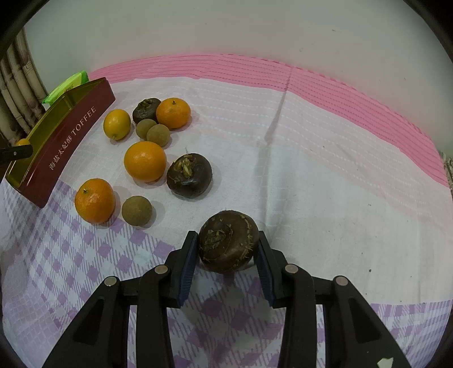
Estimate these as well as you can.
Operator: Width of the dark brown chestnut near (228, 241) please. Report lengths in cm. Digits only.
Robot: 3.7
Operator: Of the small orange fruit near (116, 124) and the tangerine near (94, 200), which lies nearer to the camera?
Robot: tangerine
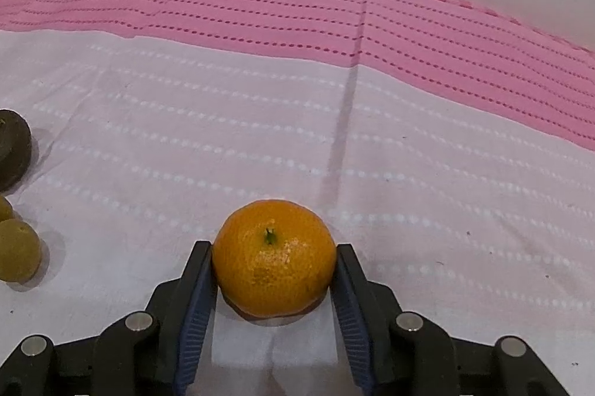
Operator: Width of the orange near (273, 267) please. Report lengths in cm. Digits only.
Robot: 3.8
